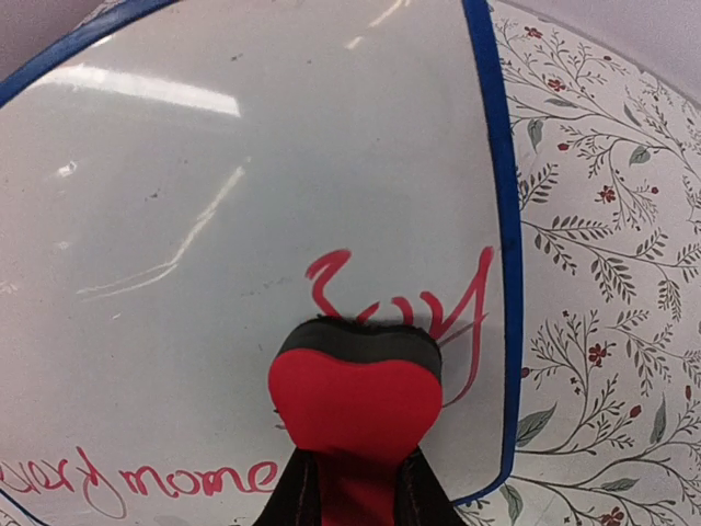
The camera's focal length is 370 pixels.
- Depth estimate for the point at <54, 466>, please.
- ~11.4 cm
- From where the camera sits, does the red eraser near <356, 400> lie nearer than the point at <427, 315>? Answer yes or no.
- yes
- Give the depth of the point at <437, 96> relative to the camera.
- ~7.1 cm
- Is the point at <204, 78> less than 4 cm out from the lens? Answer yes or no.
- no
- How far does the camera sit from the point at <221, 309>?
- ~8.8 cm
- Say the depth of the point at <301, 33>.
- ~6.3 cm
